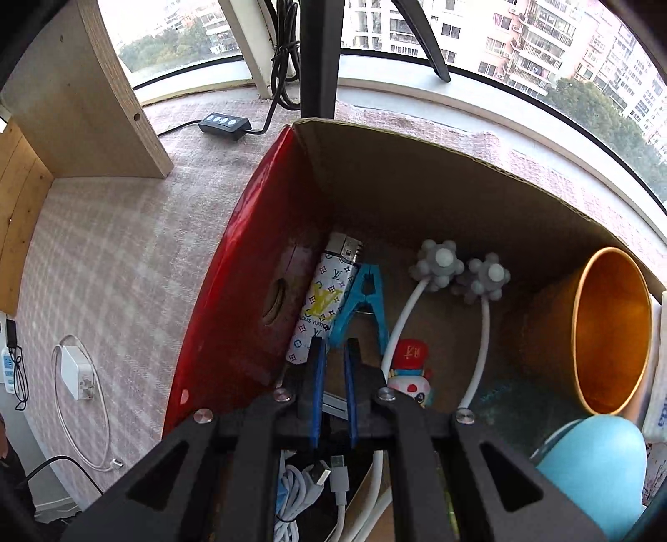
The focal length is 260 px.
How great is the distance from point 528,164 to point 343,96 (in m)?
0.174

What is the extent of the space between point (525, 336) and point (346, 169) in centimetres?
11.2

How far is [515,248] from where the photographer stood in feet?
0.316

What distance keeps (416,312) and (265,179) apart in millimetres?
105

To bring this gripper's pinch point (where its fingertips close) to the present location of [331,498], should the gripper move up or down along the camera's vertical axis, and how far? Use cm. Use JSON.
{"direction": "down", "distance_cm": 8.9}

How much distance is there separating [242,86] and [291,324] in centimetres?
25.7

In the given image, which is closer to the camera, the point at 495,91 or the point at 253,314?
the point at 253,314

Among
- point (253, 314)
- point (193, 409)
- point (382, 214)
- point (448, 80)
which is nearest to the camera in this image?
point (193, 409)

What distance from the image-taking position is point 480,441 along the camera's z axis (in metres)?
0.053

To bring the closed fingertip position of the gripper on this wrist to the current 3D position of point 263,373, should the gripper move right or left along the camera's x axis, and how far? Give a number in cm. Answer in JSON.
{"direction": "left", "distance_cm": 3.5}

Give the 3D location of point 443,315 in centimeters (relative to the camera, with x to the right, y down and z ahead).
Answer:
(6.2, 2.1, 13.5)

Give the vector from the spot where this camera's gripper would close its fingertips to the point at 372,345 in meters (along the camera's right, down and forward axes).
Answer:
(0.020, 0.001, 0.008)

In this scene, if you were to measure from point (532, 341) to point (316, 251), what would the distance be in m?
0.118

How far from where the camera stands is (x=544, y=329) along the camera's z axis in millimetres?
78

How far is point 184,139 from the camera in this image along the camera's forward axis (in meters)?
0.204

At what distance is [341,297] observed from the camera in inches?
5.45

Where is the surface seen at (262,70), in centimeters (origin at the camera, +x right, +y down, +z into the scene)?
(-6.4, -18.6, 16.8)

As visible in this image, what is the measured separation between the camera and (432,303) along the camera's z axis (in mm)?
137

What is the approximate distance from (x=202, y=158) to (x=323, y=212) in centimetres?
15.0

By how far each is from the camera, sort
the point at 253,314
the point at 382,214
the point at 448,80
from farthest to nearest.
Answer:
1. the point at 448,80
2. the point at 382,214
3. the point at 253,314

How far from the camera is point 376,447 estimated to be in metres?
0.064

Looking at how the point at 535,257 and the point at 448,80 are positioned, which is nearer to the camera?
the point at 535,257

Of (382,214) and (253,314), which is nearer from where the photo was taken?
(253,314)

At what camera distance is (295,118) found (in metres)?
0.188

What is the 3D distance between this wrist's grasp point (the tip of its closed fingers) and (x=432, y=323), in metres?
0.055

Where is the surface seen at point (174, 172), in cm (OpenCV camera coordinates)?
(-15.2, -9.9, 19.4)

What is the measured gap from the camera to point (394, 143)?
7.5cm
